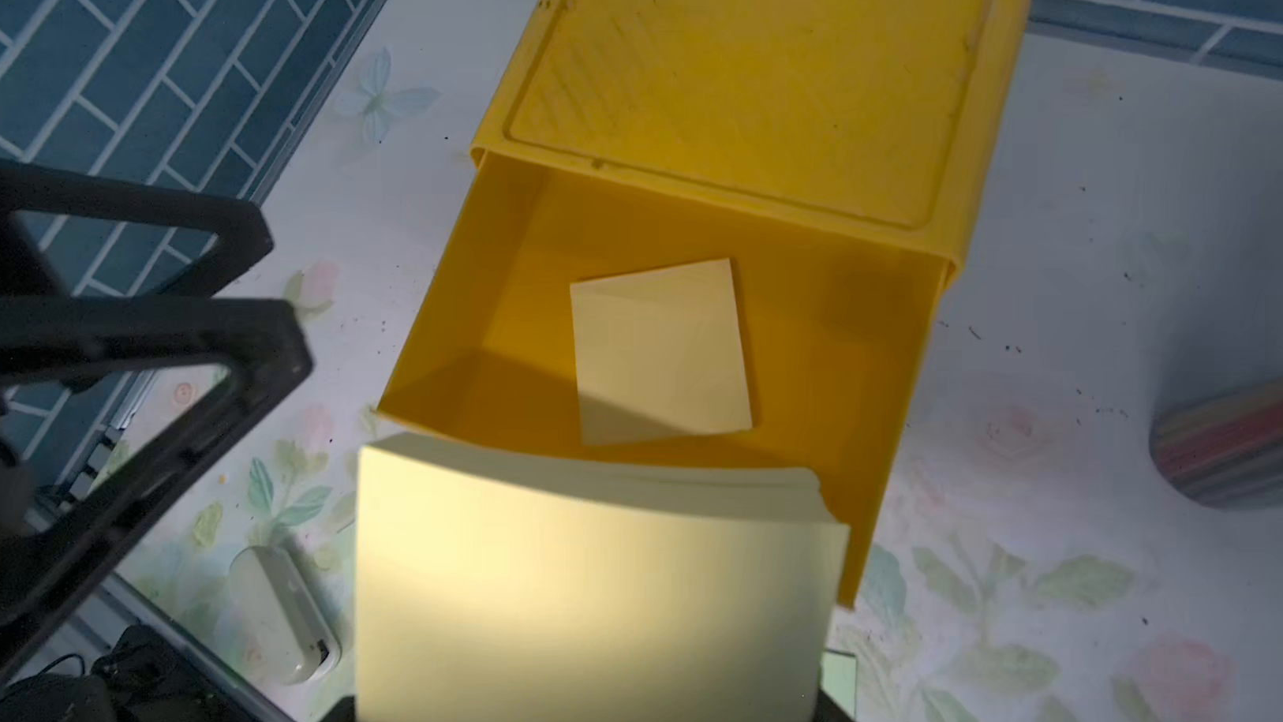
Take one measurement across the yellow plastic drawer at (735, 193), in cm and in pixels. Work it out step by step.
Physical span ~ 18.5 cm
Edge pixels: (487, 114), (959, 266)
Apparent span = sqrt((959 - 487)**2 + (266 - 114)**2) = 496 px
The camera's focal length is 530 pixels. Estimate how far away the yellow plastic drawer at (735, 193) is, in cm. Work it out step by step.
Distance = focal length * physical span / apparent span = 530 * 18.5 / 496 = 19.8 cm
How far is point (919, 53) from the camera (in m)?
0.20
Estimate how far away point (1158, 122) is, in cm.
39.3
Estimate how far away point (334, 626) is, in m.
0.41
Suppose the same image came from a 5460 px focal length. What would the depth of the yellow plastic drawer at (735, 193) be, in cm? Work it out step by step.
Distance = focal length * physical span / apparent span = 5460 * 18.5 / 496 = 203.6 cm
